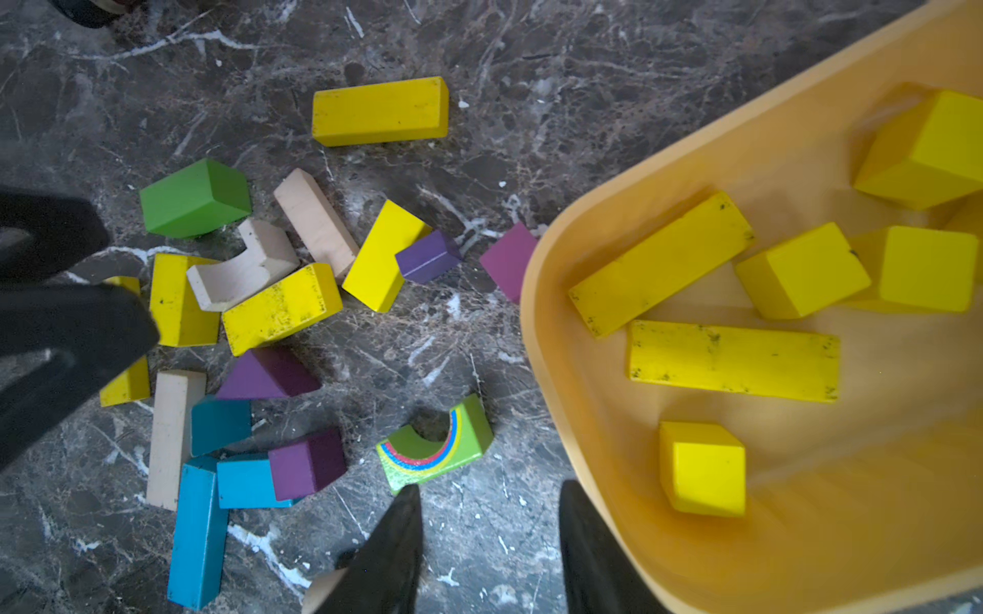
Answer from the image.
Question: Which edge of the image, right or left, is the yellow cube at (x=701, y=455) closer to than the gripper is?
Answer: right

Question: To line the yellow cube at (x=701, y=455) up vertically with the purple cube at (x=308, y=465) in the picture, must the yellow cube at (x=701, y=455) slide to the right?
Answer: no

